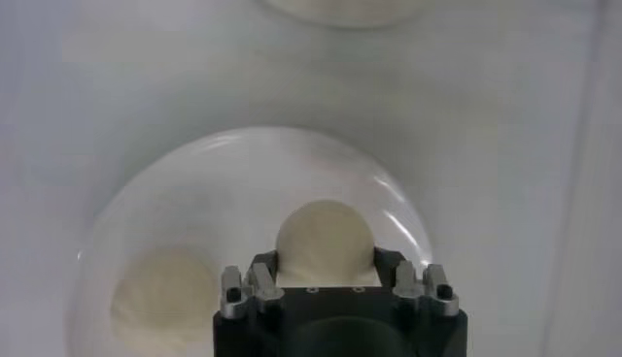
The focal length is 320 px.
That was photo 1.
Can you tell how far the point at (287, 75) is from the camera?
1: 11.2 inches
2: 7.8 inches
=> 1
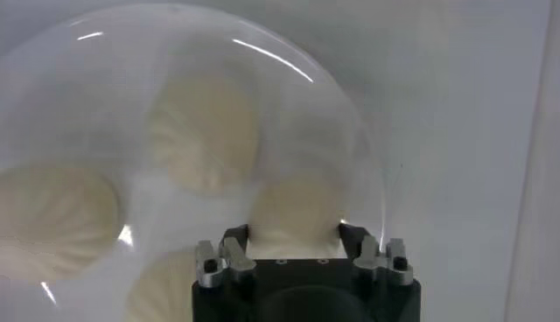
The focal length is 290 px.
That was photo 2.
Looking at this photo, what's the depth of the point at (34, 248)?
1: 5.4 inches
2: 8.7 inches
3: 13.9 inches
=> 2
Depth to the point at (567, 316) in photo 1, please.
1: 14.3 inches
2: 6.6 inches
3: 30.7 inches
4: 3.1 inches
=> 1
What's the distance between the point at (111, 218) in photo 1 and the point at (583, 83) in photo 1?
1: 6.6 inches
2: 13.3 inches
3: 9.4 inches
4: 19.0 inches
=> 4
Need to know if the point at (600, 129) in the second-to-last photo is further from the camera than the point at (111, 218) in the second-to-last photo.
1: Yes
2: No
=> 1
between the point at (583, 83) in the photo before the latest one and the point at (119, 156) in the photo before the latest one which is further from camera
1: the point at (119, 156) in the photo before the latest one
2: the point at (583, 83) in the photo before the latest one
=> 2
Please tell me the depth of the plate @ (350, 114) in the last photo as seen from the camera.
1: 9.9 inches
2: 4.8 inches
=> 1
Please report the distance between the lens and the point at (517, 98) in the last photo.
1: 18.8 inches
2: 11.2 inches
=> 2
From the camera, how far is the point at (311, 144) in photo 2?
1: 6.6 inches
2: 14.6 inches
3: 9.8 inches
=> 3
